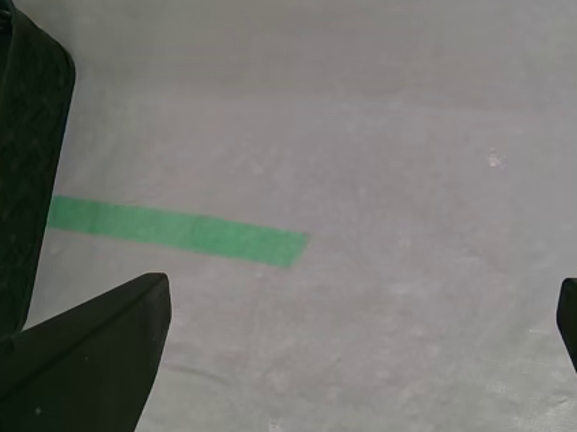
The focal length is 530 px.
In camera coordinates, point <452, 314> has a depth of 263 millimetres.
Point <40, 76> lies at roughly 275 millimetres from the camera.
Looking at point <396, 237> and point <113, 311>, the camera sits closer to point <113, 311>.
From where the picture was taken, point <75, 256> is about 300 millimetres away.
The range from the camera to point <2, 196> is 262 millimetres.
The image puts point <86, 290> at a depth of 298 millimetres.
